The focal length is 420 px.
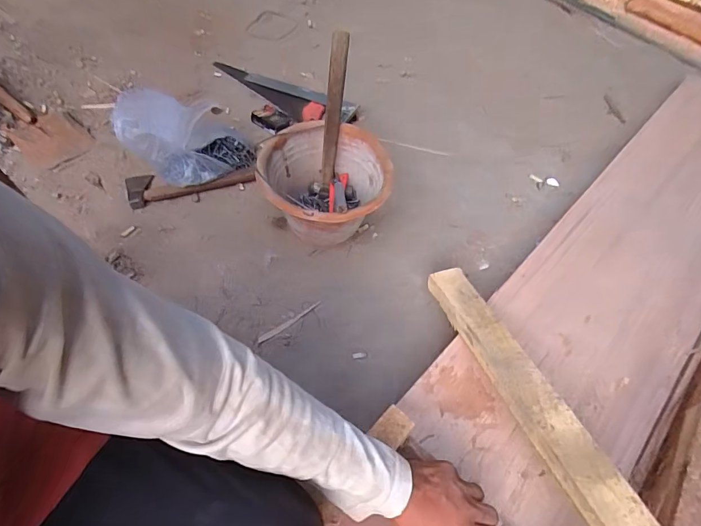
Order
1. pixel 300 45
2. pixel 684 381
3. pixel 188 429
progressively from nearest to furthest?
pixel 188 429, pixel 684 381, pixel 300 45

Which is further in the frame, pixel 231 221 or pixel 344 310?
pixel 231 221

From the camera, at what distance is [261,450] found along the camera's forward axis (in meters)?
0.372

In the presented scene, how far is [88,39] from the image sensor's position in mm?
1268

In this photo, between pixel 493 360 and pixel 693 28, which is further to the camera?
pixel 693 28

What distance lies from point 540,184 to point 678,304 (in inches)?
15.16

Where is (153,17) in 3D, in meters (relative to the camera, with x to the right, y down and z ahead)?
(-0.607, -0.755, 1.297)

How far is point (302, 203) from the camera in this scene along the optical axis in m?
0.947

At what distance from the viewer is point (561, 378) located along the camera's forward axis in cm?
66.0

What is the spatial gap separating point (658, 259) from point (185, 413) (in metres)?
0.881

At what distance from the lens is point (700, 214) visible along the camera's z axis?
0.879m

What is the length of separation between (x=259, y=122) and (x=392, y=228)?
0.447 meters

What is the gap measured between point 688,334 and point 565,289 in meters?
0.210

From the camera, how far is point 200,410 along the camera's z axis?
12.65 inches

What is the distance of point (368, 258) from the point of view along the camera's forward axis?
2.801ft

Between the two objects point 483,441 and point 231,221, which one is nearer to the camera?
point 483,441

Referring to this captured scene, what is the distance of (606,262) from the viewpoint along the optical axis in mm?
790

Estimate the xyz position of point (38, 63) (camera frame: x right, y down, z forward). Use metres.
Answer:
(-0.838, -0.535, 1.127)

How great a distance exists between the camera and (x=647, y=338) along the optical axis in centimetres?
70.4

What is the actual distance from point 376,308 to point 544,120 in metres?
0.742

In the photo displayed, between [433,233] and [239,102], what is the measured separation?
0.645 metres

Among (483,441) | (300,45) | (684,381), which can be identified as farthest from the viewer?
(300,45)

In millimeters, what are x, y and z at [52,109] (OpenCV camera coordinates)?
(-741, -382, 1040)
